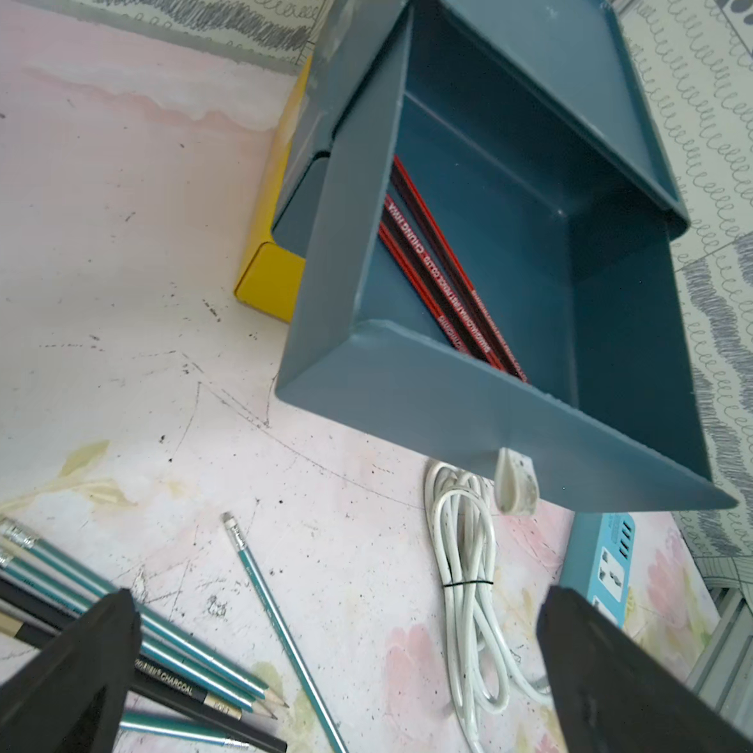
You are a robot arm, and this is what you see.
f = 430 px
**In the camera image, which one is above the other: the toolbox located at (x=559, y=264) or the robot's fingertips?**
The toolbox located at (x=559, y=264)

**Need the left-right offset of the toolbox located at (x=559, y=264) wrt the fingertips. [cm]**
14.6 cm to the right

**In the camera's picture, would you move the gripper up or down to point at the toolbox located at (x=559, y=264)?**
Up

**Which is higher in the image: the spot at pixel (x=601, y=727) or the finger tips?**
The finger tips

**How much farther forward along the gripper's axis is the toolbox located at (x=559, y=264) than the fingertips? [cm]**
22.3 cm

